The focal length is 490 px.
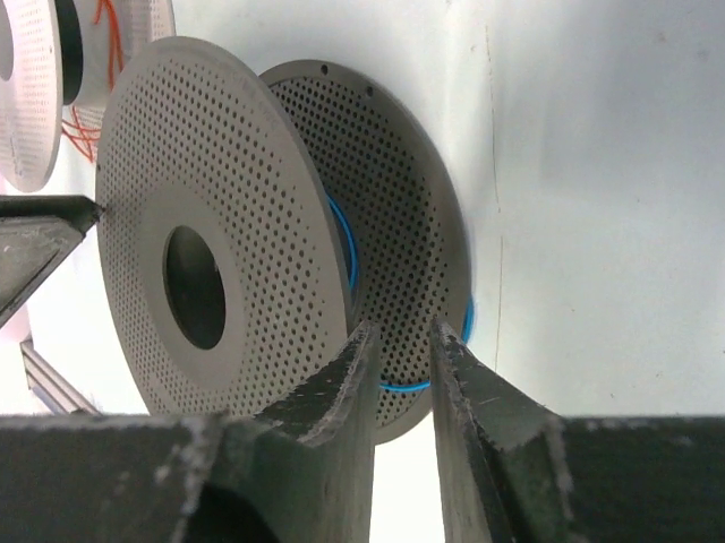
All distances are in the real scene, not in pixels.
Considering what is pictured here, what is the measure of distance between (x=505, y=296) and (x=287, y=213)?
0.088 m

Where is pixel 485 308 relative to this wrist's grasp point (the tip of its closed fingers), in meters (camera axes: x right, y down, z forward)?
(0.036, -0.003, 0.043)

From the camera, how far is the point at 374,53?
0.206 meters

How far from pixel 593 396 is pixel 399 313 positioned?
0.088 meters

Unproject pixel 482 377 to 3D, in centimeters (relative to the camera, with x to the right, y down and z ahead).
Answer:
(2.4, 2.1, 9.5)

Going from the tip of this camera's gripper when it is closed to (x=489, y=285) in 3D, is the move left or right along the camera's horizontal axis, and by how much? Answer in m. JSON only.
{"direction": "right", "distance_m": 0.037}

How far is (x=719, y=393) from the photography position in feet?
0.455

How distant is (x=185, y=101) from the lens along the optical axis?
0.609 feet

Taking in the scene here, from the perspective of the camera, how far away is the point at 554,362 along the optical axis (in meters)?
0.175

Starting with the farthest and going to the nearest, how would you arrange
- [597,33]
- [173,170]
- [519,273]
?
[173,170] > [519,273] > [597,33]

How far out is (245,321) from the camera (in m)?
0.185

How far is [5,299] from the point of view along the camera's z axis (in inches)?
9.70

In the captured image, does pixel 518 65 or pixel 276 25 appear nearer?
pixel 518 65

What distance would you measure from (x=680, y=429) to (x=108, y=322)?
527 mm

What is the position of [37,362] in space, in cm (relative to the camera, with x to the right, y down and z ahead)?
(-44.0, 12.4, 70.0)

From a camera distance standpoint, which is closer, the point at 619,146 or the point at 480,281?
the point at 619,146

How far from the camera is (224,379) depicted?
0.672ft

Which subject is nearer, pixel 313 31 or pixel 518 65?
pixel 518 65

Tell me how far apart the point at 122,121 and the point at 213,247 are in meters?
0.084

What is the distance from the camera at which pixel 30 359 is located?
72.8cm

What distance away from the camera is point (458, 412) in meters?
0.077

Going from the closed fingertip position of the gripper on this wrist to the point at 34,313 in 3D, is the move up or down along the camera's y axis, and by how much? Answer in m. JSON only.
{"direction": "down", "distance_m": 0.037}

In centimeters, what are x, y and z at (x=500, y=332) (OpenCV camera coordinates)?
(5.5, 2.4, 18.9)

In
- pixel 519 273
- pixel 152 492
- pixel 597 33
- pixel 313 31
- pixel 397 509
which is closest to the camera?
pixel 152 492

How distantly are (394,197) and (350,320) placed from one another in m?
0.079

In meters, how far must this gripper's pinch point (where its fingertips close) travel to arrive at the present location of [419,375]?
0.076

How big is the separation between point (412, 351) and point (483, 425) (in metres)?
0.152
